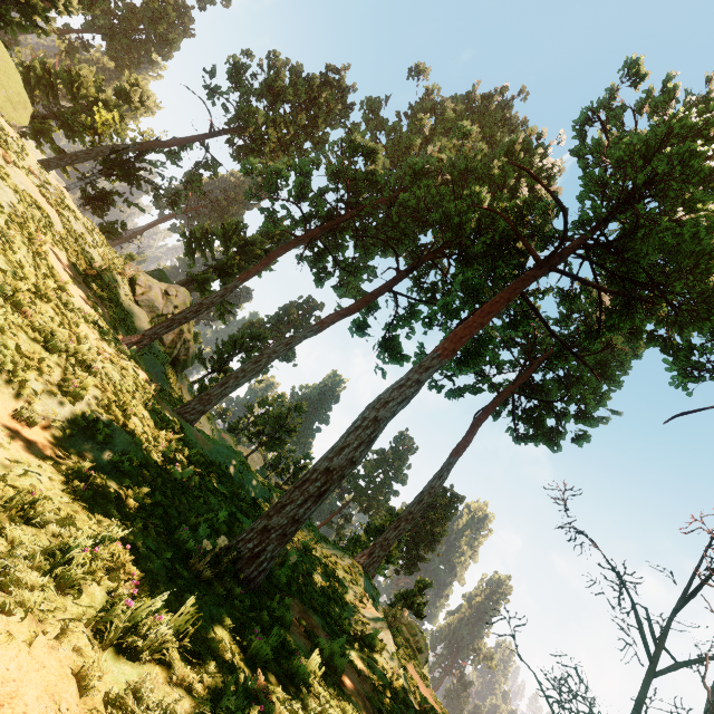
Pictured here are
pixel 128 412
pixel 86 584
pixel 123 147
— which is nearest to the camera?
pixel 86 584

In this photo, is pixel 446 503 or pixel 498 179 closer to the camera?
pixel 498 179

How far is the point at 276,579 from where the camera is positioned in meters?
8.69

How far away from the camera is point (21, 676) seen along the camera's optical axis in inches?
110

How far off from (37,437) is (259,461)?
4835 cm

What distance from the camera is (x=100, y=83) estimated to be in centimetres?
3522

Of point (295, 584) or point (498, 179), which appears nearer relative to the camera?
point (295, 584)

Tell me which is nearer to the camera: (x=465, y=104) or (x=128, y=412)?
(x=128, y=412)

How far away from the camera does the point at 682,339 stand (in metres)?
12.3

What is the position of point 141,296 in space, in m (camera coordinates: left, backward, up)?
(13.39, -22.14, 3.77)

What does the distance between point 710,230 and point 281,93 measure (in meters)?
33.4

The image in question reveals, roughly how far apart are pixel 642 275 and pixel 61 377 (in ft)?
63.4

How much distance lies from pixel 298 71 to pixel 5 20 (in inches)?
808

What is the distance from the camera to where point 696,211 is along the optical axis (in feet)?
34.2

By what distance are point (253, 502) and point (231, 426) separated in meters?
28.4

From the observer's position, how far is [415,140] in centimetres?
3522

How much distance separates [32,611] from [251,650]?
9.83ft

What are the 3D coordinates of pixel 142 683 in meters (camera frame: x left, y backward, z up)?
(2.16, -3.59, -3.28)

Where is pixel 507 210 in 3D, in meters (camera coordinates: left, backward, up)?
(-7.51, -17.86, 7.34)

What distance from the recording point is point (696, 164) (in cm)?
952

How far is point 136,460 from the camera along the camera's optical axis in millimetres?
8445

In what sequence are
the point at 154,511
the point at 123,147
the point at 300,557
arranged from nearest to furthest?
the point at 154,511 → the point at 300,557 → the point at 123,147

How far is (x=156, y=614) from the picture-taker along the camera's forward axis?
13.6 feet
